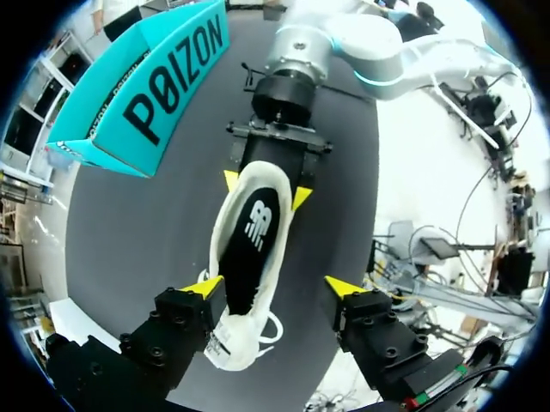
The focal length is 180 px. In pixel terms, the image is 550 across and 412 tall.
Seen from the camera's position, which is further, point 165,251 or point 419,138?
point 419,138

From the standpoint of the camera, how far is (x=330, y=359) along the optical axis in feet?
0.81

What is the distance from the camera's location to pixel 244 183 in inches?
7.30

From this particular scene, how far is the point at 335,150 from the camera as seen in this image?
295 millimetres

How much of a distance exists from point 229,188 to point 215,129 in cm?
12.7

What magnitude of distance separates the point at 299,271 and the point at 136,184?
0.33 m

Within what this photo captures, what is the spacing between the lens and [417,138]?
1204 mm

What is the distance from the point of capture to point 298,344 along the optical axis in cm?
24.8

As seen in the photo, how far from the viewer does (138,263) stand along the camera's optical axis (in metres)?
0.24

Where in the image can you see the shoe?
(224, 257)

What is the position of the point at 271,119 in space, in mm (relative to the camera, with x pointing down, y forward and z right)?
(-117, 214, -6)

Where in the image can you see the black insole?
[253, 240]

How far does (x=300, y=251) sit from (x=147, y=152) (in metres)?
0.29

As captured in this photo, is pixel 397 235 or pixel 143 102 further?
pixel 397 235

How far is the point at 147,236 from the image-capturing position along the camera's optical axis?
0.826ft

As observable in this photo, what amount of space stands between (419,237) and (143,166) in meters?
1.11

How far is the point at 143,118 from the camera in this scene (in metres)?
0.19

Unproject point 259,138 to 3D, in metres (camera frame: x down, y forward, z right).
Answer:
(-0.097, 0.231, -0.022)

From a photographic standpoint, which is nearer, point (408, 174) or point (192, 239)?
point (192, 239)

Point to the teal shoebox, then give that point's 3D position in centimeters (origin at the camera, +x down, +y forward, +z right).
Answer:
(154, 95), at (-17.5, 18.7, -18.4)
